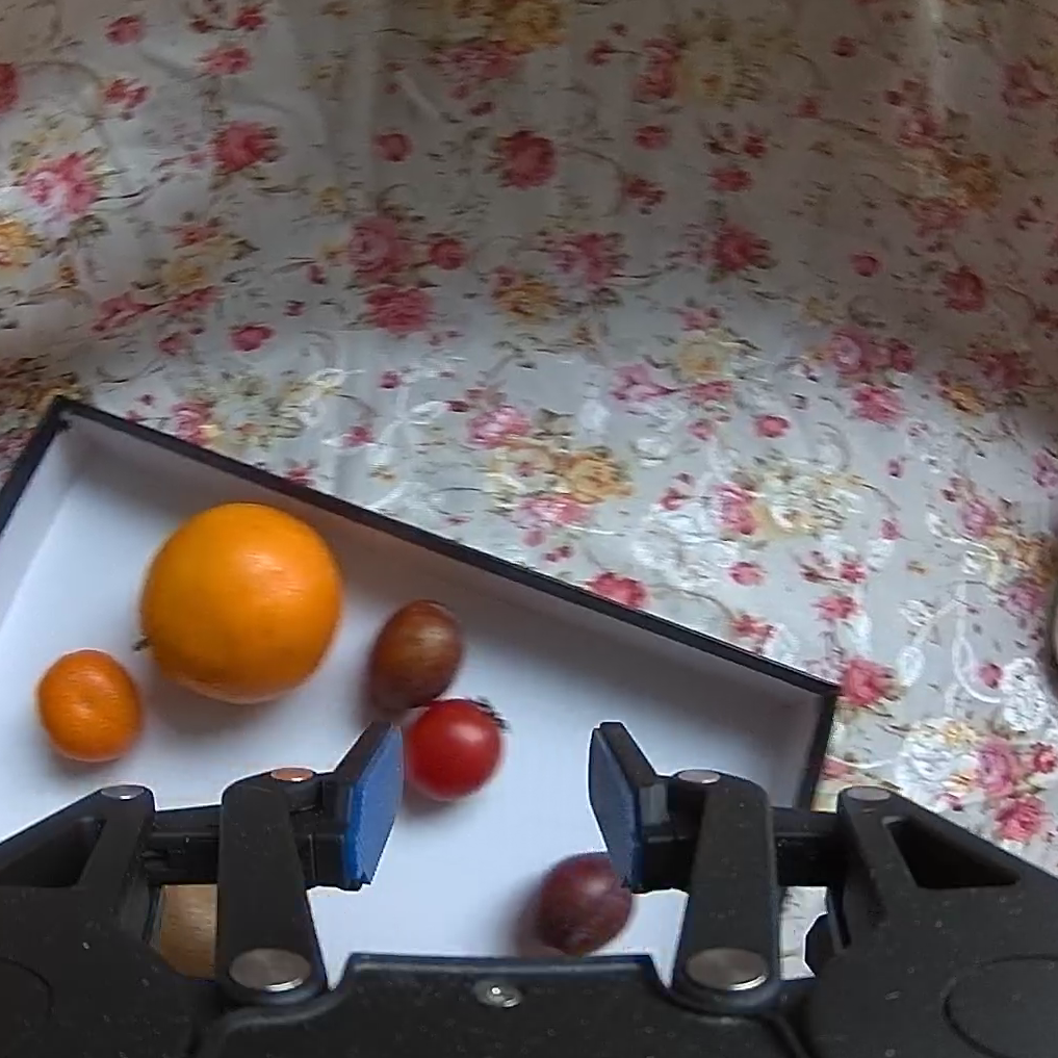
how wide the brown fruit near (416,649) is? Give it in cm.
Roughly 3.1 cm
how far away is the large round orange near (242,592) from the brown fruit near (416,649)
Give it in cm.
Roughly 6.2 cm
Give the depth of the small orange fruit near (86,696) relative to the camera. Give it in cm.
Roughly 24.3 cm
